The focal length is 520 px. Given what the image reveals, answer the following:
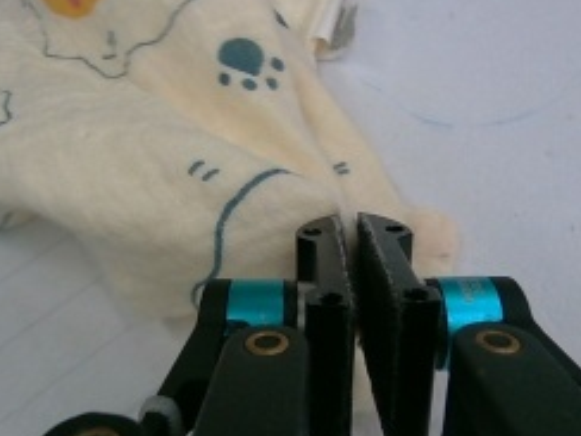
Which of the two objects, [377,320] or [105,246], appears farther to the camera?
[105,246]

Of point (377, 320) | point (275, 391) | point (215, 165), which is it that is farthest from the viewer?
point (215, 165)

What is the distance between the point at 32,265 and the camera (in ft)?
0.52

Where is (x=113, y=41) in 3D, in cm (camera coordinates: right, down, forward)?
(-5.2, -5.2, 15.5)

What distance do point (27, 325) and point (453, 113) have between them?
14.5 centimetres

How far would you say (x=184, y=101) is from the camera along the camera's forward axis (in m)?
0.14

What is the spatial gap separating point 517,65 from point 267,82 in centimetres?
9.0

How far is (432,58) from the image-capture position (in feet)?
0.59

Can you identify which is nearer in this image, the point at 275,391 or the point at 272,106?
the point at 275,391

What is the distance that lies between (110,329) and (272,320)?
0.08 metres

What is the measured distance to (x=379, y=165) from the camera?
0.503 ft

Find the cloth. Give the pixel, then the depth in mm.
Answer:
(89, 134), 120 mm

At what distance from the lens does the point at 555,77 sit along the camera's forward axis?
16.9 centimetres

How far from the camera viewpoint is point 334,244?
94mm

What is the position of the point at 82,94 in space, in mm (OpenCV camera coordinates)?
(-56, -33, 140)

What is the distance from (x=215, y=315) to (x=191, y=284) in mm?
41

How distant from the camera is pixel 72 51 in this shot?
0.531 feet

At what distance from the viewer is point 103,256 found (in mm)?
126
